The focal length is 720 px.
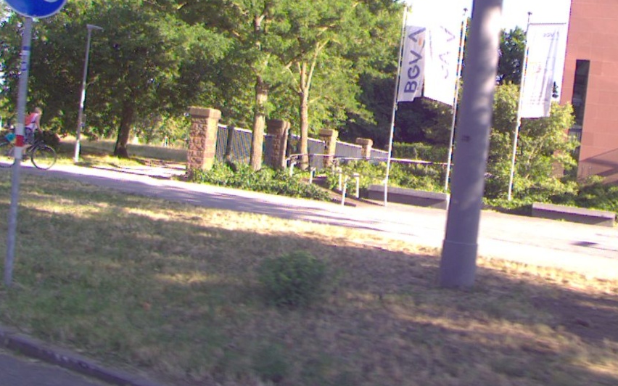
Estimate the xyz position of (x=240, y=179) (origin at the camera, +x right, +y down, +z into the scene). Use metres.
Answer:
(-2.05, -0.41, 22.54)

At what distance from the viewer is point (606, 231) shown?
1955cm

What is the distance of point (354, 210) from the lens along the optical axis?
1808 centimetres

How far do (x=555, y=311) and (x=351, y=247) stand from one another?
4.22 meters

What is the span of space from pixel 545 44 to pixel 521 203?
507 cm

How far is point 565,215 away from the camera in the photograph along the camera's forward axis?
21448mm

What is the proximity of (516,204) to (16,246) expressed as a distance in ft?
55.5

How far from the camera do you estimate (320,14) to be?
23102 mm

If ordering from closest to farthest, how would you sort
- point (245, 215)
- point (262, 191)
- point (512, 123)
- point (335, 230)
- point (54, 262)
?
point (54, 262)
point (335, 230)
point (245, 215)
point (262, 191)
point (512, 123)

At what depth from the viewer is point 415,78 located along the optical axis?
24.5 metres

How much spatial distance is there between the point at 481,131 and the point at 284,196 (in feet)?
42.2

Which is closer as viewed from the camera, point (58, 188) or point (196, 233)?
point (196, 233)

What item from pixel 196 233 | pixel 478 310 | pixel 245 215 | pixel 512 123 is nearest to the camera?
pixel 478 310

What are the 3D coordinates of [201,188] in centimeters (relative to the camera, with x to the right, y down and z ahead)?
(-299, -13, 2099)

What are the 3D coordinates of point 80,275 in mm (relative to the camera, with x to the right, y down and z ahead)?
(-2234, 783, 7512)

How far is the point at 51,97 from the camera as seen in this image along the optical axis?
30.0 meters

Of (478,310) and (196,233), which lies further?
(196,233)

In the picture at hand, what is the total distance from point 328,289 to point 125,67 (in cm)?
2360

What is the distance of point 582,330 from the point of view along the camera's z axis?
6.43m

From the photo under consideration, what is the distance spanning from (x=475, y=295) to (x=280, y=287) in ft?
7.96

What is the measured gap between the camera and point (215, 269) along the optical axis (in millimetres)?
8348

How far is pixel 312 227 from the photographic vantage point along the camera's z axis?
12801mm

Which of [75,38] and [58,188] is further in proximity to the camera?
[75,38]
